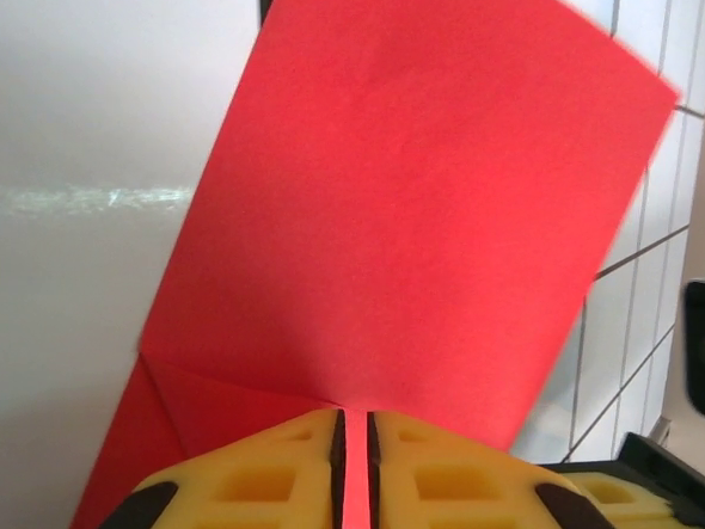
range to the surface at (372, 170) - 10.1 centimetres
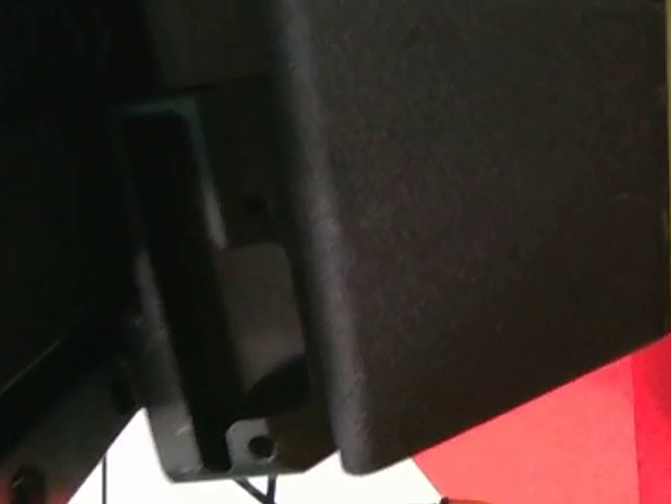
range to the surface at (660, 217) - 6.2 centimetres
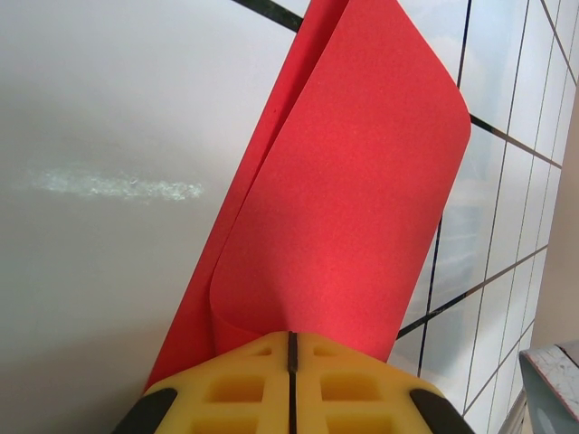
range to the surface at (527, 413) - 53.7 centimetres
